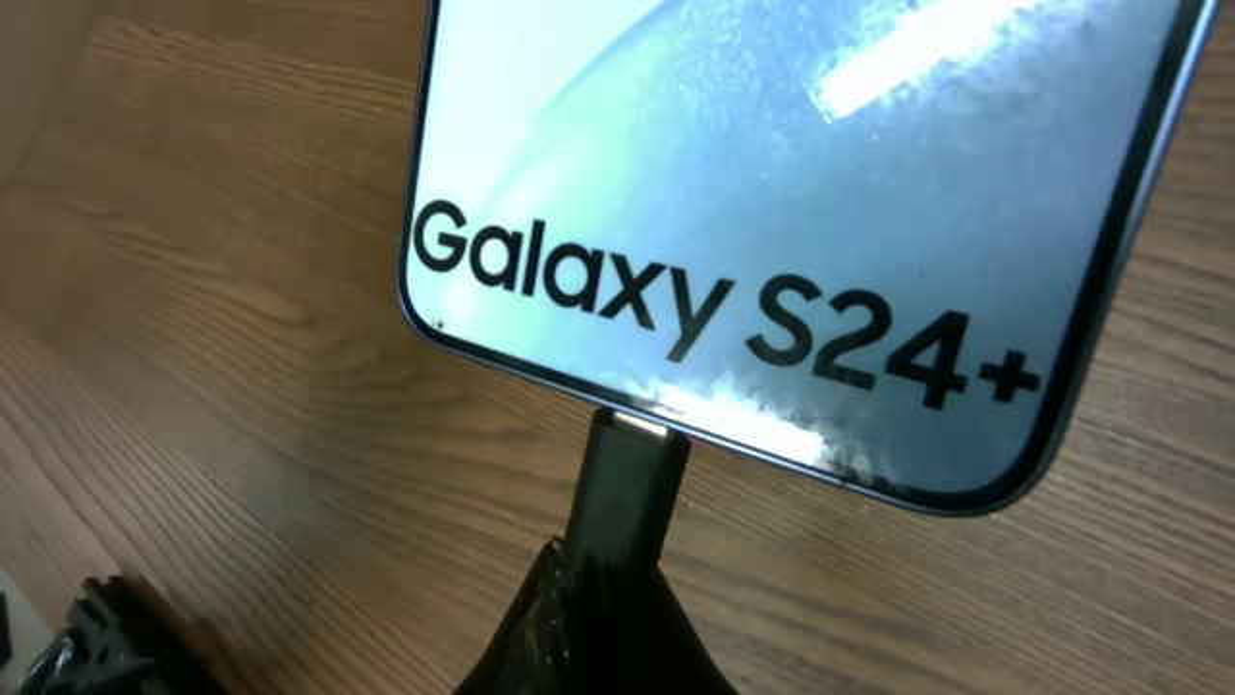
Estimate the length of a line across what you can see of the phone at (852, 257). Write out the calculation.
True span ≈ 7.6 cm
Opposite edges: (402, 257), (1124, 257)
Span in pixels = 1124 - 402 = 722 px
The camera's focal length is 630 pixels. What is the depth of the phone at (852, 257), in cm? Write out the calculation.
Depth = focal length * true span / span in pixels = 630 * 7.6 / 722 = 6.6 cm
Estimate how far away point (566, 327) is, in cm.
7.3
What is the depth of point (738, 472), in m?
0.26
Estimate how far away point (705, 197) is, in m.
0.07
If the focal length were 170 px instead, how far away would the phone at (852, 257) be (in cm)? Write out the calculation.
Depth = focal length * true span / span in pixels = 170 * 7.6 / 722 = 1.8 cm
